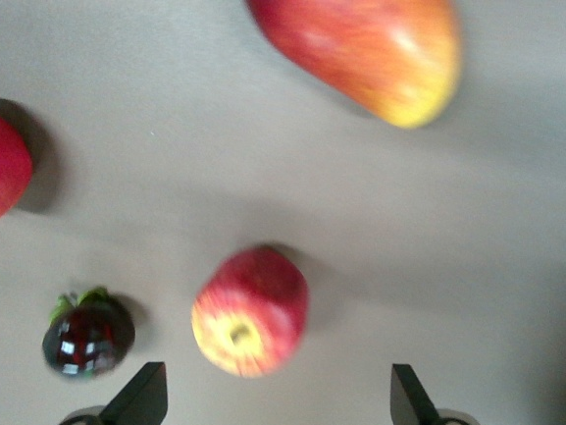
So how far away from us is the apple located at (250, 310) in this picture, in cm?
It's 20.8 centimeters away.
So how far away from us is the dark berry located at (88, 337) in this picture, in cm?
It's 26.7 centimeters away.
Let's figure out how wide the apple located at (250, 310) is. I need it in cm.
About 6.3 centimeters, judging by the image.
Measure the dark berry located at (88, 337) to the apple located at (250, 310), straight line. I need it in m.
0.139 meters or so.
